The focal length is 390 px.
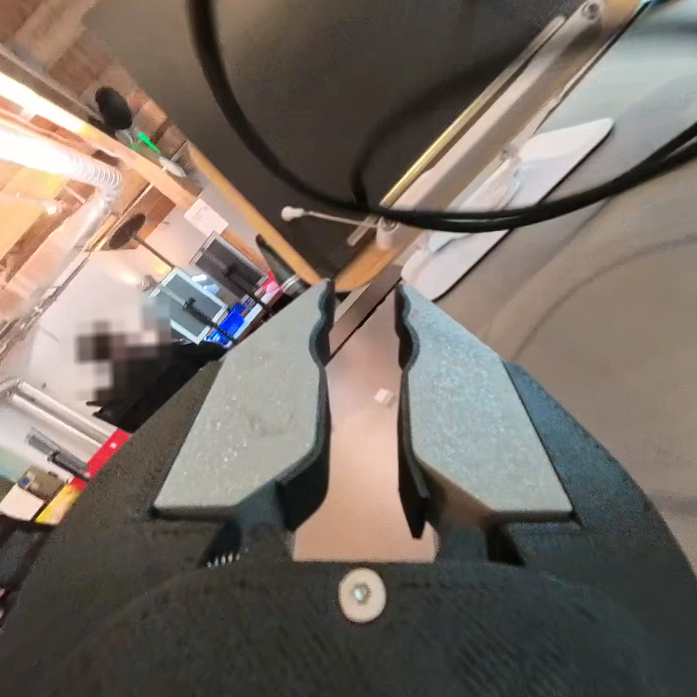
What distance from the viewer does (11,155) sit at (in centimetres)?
280.8

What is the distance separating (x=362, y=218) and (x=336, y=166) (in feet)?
0.163

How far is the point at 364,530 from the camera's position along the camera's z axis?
0.769ft

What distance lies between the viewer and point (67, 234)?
15.788 ft

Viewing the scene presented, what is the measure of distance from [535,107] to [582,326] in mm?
173

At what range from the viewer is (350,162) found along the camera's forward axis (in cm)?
29.9

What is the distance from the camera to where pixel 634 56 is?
1.206 feet

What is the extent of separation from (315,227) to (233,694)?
29.6 cm

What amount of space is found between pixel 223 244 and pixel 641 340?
1.766m

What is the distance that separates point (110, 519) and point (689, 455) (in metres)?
0.161

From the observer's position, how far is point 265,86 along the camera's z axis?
1.080 ft

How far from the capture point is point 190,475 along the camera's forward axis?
7.2cm

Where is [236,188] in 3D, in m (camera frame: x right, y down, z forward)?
(-0.095, -0.139, 0.332)

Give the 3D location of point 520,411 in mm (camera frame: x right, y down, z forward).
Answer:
(36, 13, 81)

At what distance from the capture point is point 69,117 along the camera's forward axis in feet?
8.439

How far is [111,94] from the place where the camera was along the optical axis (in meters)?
3.907

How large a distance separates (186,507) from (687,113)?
1.165 ft

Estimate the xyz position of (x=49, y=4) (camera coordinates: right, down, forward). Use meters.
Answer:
(-2.369, -2.756, 3.053)
